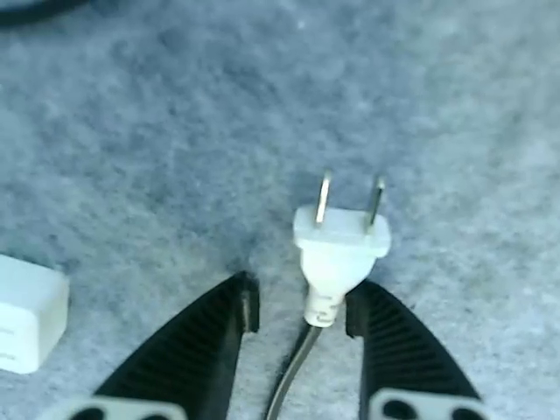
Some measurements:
### How far does the camera sit from the white two-prong plug at (340,241)?
10.1cm

### Report the point-to-point distance between the white outlet block at (25,319) and the white two-prong plug at (340,241).
10.5cm

### Depth check: which is nearer the camera, the surface at (234,213) or the surface at (366,59)?
the surface at (366,59)

### Let me check the distance from the surface at (35,150) to the surface at (286,351).
10.2cm

### Need to know how much deeper the surface at (286,351) is than the surface at (455,247).
2.7cm

### what depth is the white outlet block at (25,319) at
12.7cm

### At what distance from the camera does the surface at (35,150) appear?
10.8cm

### How far away does the surface at (52,247) sit from the point where this was shot?
12.5cm

